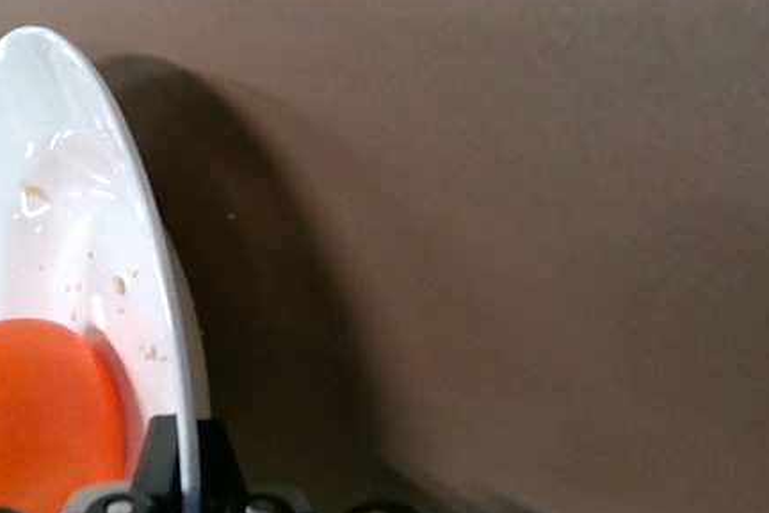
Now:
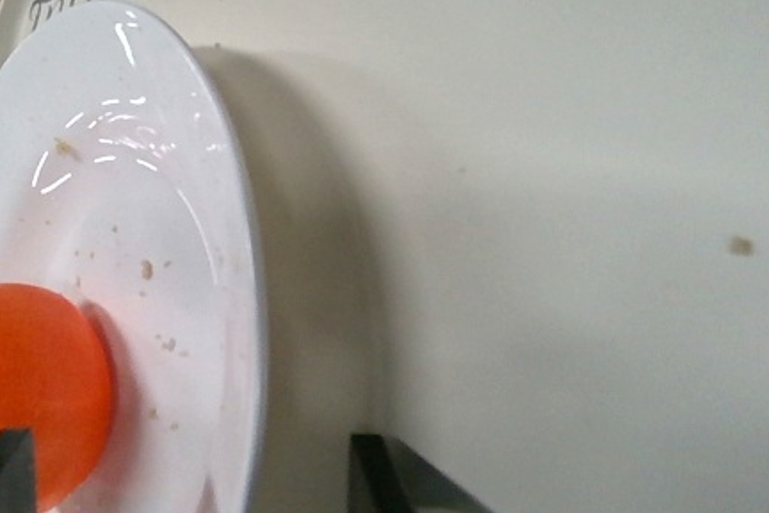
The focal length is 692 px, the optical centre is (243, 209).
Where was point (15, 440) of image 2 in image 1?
on the gripper
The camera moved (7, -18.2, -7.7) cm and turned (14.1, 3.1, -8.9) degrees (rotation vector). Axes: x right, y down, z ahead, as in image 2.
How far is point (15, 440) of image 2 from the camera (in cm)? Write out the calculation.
In image 1: it moves with the camera, so can't triangulate
Estimated depth ≈ 14.4 cm
